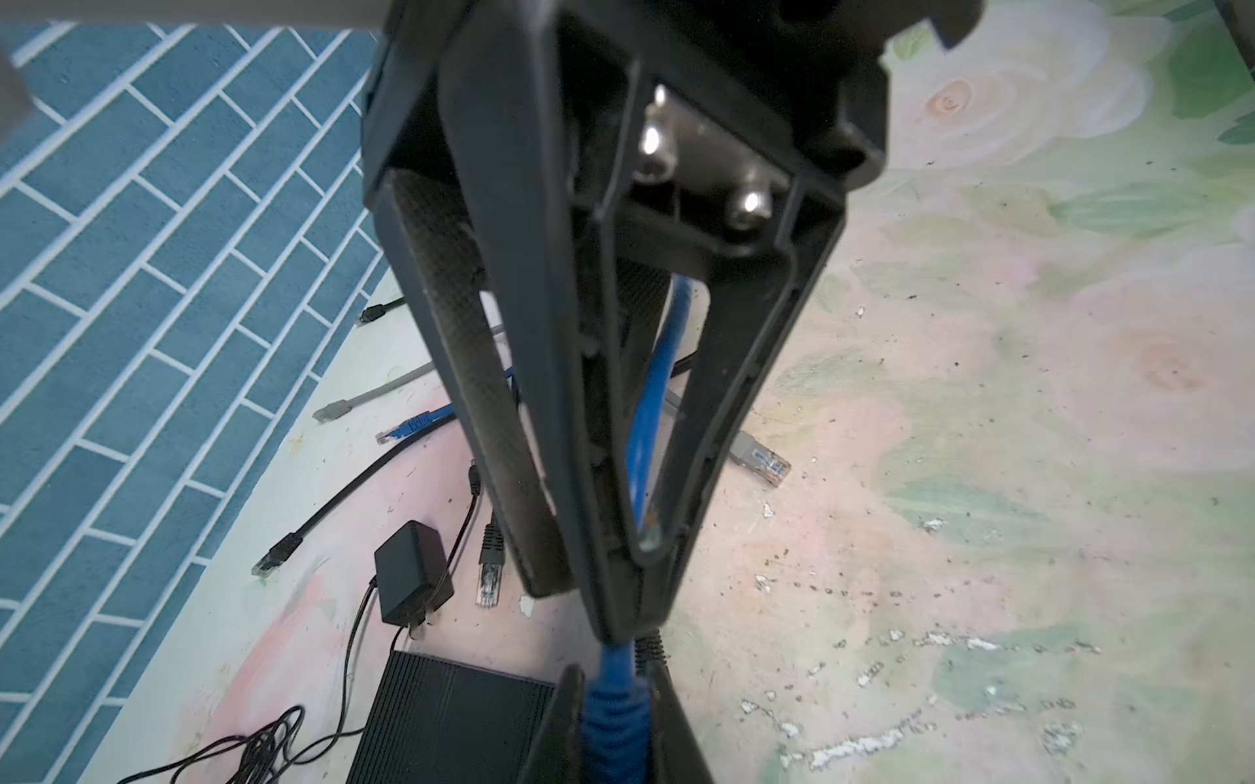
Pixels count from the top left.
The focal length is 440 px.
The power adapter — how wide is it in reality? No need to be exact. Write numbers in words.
Four centimetres
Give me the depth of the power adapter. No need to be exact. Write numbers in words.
Twenty-seven centimetres
